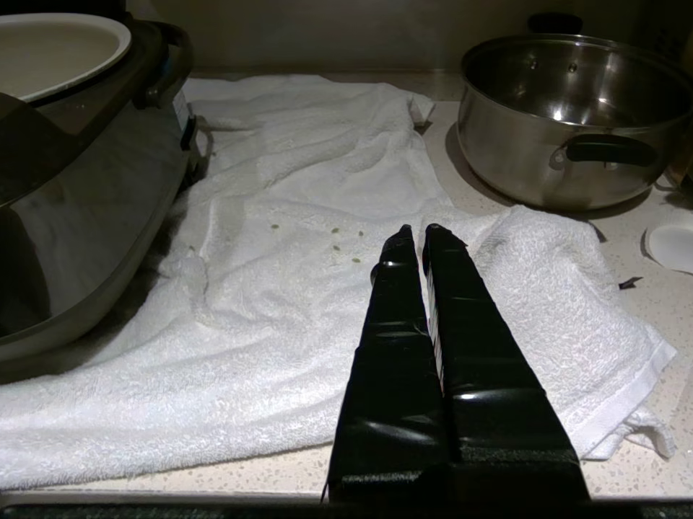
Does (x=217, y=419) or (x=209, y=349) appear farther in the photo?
(x=209, y=349)

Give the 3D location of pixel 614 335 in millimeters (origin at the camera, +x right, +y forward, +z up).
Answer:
(192, 313, -54)

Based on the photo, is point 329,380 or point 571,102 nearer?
point 329,380

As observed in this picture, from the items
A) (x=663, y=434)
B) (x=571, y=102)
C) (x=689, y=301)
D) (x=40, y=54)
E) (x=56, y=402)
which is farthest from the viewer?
(x=571, y=102)

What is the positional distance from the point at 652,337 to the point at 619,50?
1.278 ft

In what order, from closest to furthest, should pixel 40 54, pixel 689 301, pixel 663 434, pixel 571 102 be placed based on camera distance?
1. pixel 663 434
2. pixel 689 301
3. pixel 40 54
4. pixel 571 102

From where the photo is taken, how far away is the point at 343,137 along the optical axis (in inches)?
22.79

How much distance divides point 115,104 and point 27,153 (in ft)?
0.28

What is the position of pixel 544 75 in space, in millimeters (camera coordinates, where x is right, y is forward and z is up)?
(254, 571, 235)

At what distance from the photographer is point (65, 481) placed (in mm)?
310

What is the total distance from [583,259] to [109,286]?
351 millimetres

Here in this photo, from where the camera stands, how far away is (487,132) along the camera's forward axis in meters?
0.47

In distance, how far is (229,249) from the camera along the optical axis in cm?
45.0

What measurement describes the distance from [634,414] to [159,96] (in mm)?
432

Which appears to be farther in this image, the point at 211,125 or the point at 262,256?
the point at 211,125

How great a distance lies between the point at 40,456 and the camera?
1.035ft

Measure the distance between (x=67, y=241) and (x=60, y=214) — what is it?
1.9 cm

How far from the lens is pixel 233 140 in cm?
58.9

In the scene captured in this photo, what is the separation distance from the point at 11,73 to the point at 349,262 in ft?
1.31

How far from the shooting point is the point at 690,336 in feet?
1.21

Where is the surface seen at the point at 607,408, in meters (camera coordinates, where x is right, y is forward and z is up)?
(0.177, 0.298, -0.101)

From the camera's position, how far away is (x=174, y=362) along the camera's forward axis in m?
0.36

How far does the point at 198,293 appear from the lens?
41.0cm
